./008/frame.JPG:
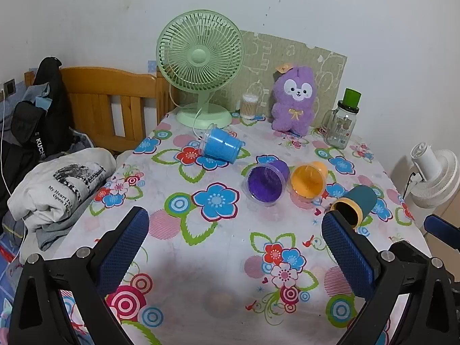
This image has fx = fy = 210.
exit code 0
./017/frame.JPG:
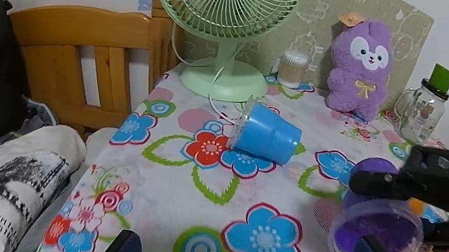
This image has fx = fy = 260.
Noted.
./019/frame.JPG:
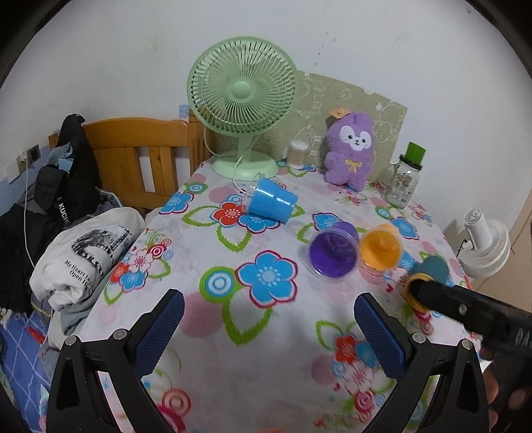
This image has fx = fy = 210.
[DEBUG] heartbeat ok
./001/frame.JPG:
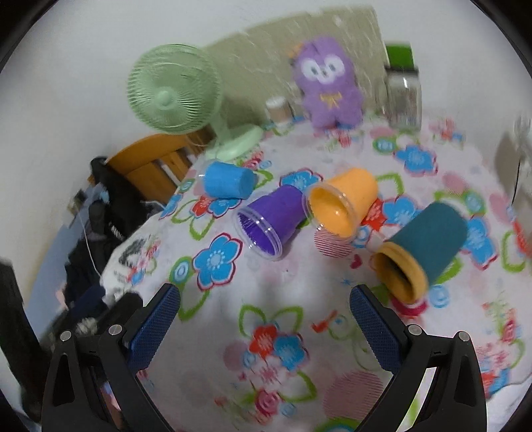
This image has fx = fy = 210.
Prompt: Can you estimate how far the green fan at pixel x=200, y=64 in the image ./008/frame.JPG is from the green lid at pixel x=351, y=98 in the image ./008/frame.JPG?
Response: Close to 43.2 cm.

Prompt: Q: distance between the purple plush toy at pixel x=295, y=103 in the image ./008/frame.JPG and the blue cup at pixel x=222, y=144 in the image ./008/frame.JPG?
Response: Straight line: 29.0 cm.

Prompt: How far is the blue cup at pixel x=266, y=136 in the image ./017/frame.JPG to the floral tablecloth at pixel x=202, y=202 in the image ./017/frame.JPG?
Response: My estimate is 11.0 cm.

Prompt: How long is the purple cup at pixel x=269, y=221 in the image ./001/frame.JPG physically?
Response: 8.9 cm or so.

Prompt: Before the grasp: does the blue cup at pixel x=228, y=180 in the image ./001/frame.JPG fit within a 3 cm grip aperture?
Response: No

